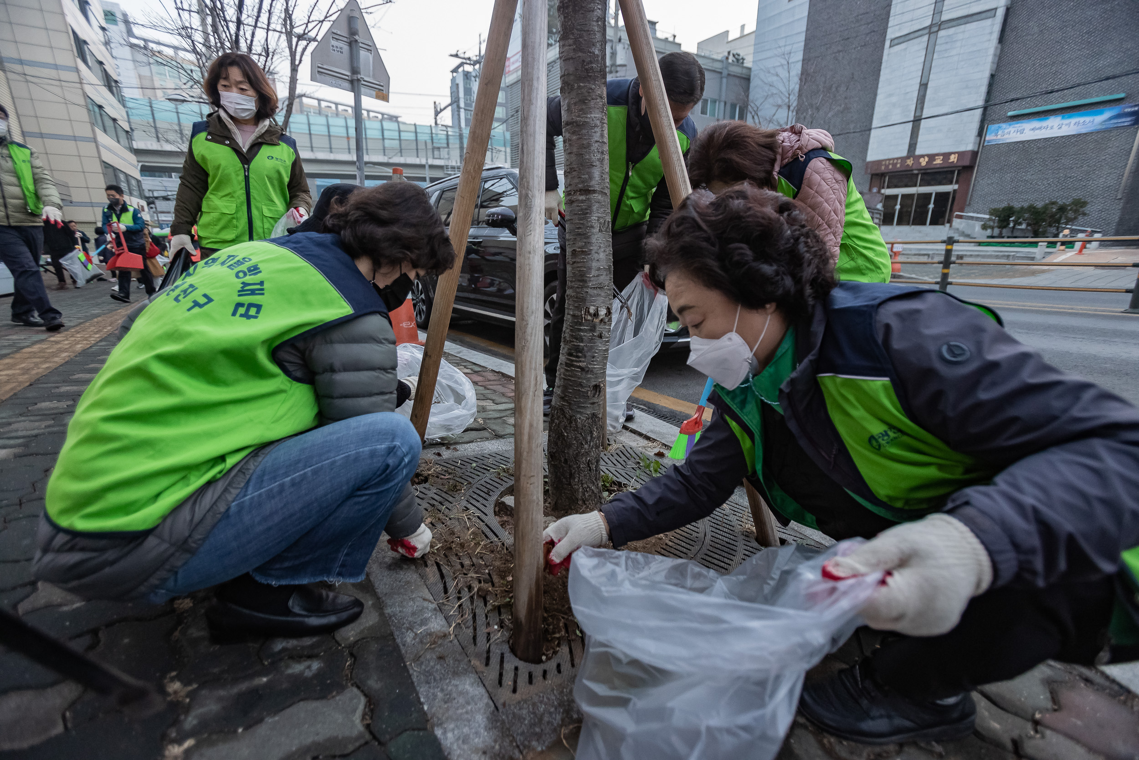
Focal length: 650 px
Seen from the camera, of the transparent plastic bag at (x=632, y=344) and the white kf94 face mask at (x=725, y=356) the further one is the transparent plastic bag.
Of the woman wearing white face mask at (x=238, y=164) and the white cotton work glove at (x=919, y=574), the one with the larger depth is the woman wearing white face mask.
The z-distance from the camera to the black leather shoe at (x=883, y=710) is 93cm.
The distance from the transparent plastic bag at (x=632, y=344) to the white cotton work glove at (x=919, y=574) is 139cm.
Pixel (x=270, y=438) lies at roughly 100cm from the camera.
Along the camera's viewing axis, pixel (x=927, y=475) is 85cm out.
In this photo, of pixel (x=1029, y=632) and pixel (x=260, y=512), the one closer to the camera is pixel (x=1029, y=632).
